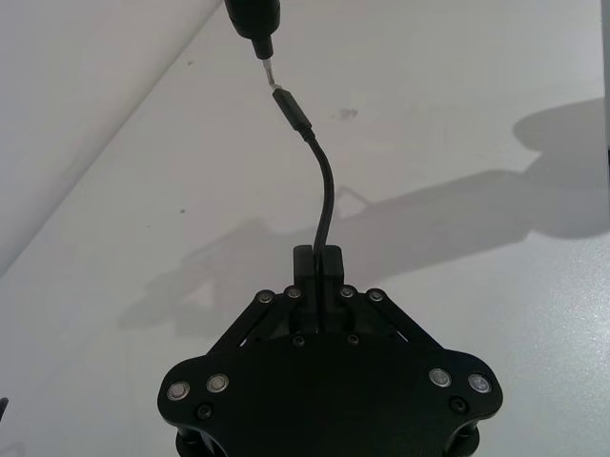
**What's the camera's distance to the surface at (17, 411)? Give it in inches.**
around 12.1 inches

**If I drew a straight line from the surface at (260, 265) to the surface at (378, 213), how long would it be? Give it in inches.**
around 4.1 inches

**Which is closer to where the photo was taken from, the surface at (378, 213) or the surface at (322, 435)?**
the surface at (322, 435)

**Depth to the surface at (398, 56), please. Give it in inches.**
around 16.3 inches

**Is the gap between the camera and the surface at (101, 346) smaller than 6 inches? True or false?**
false

